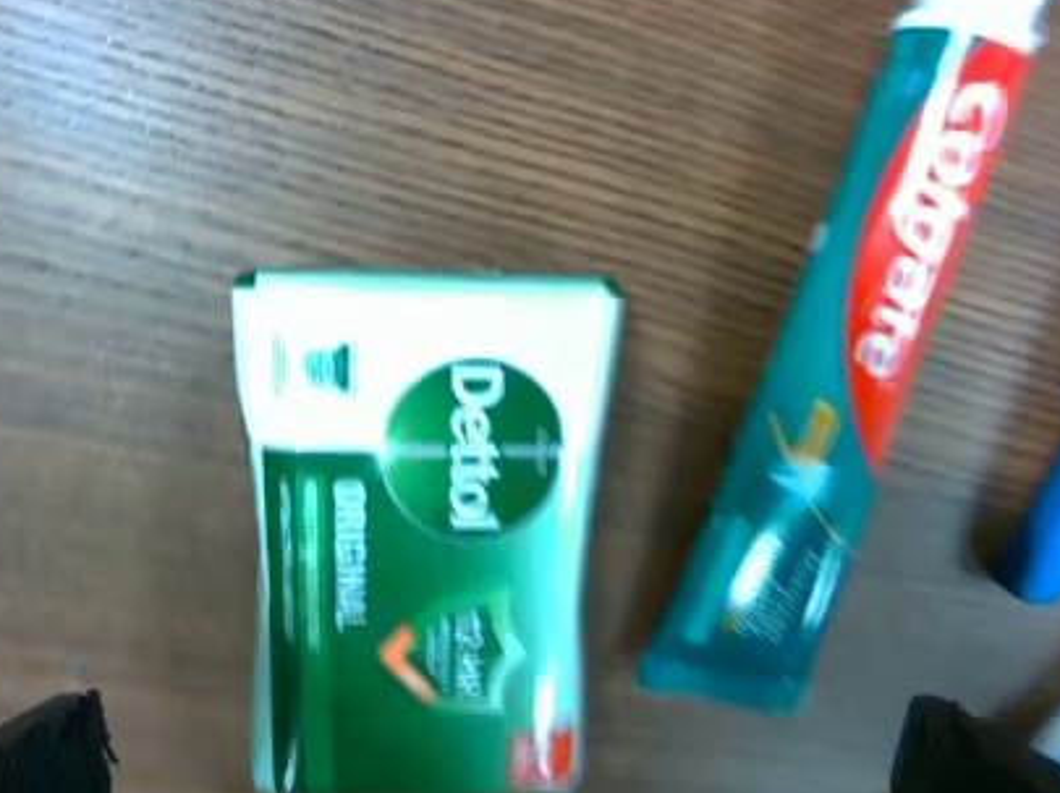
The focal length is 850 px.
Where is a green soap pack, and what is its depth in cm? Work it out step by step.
Position in the image: (420, 378)
Edge pixels: (260, 536), (587, 536)
Span in pixels = 587 - 260 = 327 px
Actual span ≈ 5.1 cm
Depth = focal length · actual span / span in pixels = 850 · 5.1 / 327 = 13.3 cm
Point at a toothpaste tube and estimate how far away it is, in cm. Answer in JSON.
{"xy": [734, 645], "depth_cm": 16.0}
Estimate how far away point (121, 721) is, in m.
0.163
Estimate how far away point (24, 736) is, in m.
0.080
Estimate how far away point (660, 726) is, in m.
0.176
